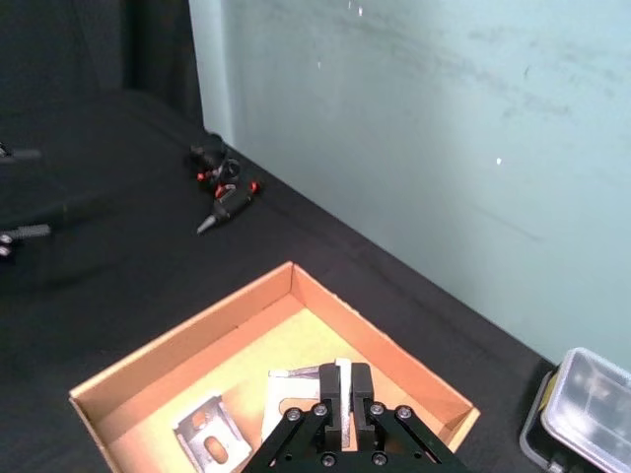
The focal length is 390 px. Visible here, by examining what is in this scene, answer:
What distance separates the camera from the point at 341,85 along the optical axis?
2.484ft

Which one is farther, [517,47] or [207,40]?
[207,40]

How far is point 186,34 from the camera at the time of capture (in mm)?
847

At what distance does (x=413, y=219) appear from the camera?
2.498 feet

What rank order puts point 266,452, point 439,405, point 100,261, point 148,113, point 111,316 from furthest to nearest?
point 148,113, point 100,261, point 111,316, point 439,405, point 266,452

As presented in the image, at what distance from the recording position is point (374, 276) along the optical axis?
427 mm

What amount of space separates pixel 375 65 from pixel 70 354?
625 mm

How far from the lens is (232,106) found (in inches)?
41.92

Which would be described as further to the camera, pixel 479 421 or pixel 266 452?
pixel 479 421

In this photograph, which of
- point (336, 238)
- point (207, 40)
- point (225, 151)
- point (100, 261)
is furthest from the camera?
point (207, 40)

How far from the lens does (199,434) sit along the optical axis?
27.6 cm

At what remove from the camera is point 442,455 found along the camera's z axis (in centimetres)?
11.6

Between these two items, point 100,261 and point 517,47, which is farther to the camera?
point 517,47

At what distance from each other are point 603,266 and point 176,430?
1.928 ft

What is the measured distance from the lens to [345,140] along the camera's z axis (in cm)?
80.9

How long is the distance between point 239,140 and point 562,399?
1.001 metres

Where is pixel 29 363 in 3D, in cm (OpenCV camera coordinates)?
(-22.7, 10.0, 30.6)

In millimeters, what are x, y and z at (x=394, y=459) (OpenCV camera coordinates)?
(22, 62, 107)

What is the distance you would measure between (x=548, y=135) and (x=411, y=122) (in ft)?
0.724

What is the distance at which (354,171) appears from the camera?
2.710ft

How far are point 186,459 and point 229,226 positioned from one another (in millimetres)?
259

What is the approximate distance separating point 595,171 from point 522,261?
0.180 meters

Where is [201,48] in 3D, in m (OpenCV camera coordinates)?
(-0.275, -0.459, 0.937)
